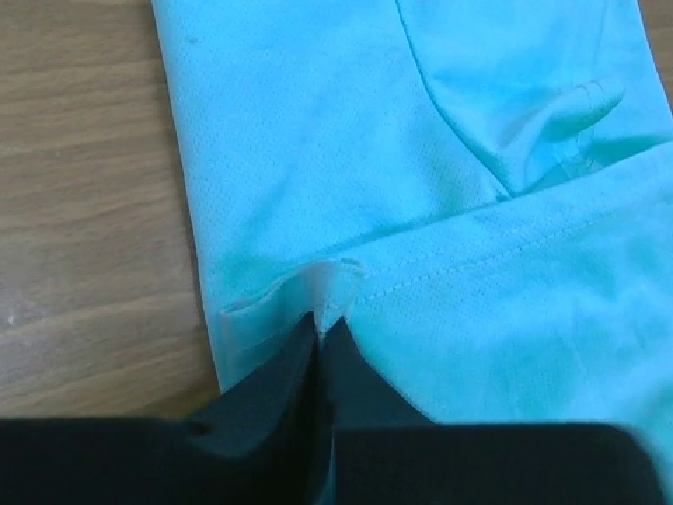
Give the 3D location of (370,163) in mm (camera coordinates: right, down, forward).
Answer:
(12, -30, 184)

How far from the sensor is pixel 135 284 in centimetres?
15.6

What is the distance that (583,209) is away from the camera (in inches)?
7.68

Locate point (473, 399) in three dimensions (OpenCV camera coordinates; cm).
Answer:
(4.2, 4.5, 16.6)

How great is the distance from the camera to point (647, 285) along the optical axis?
200mm

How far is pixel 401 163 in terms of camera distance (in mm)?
188

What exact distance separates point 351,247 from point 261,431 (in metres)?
0.10

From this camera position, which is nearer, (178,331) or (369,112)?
(178,331)

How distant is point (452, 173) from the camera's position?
19.1 centimetres

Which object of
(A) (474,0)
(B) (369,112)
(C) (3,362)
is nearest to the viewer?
(C) (3,362)

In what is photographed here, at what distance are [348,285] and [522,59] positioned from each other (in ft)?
0.42

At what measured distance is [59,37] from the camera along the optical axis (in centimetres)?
16.1

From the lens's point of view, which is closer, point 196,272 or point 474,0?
point 196,272

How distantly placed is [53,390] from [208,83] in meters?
0.10

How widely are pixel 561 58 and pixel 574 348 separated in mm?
126

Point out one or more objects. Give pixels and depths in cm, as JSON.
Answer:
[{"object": "shirt", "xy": [454, 126], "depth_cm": 19.8}]

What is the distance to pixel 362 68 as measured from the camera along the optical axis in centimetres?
19.2

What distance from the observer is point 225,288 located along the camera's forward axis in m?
0.16
